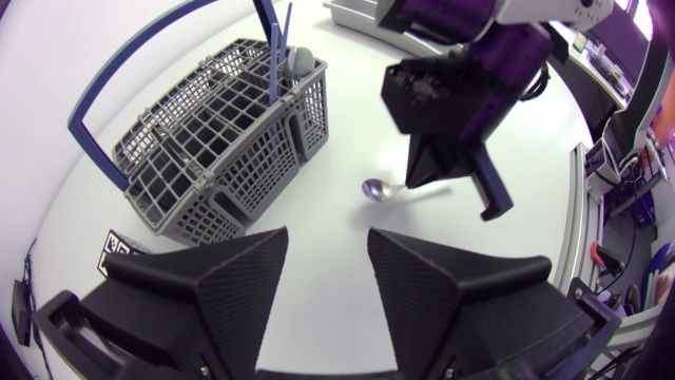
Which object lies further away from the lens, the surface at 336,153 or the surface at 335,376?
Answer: the surface at 336,153
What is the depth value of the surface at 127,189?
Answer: 15.5 centimetres
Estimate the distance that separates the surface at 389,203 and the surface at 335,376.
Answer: 20.6 centimetres
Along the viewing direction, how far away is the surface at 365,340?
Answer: 19.8 centimetres
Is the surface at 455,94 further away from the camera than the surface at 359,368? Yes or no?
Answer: no
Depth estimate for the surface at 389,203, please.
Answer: 27.1 centimetres
